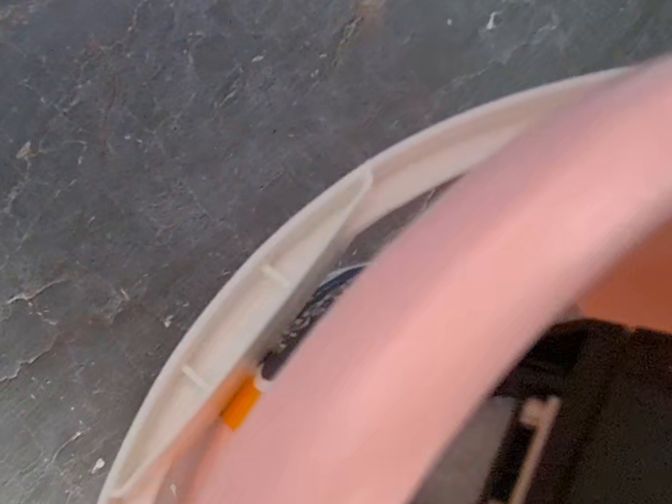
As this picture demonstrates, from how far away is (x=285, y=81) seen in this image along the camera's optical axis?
0.259 metres

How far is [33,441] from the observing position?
0.203m

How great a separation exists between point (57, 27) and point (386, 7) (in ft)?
0.439

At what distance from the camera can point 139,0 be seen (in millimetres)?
237

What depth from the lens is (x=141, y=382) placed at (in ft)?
0.731

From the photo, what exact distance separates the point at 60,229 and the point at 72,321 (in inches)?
1.29

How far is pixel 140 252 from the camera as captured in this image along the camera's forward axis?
227 mm

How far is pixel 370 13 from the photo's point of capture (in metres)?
0.278

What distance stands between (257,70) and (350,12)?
0.046m

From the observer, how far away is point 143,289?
227 millimetres

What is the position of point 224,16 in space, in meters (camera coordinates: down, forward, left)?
(-0.085, 0.251, 0.045)

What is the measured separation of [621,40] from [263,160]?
0.176 m

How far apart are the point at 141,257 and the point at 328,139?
3.49 inches

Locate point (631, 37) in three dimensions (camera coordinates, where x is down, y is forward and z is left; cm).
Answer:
(-8.6, 33.2, -12.4)

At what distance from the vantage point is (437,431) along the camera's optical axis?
0.064 meters

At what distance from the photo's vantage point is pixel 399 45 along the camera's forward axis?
0.926ft

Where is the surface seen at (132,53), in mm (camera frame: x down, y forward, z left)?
(-70, 234, 78)
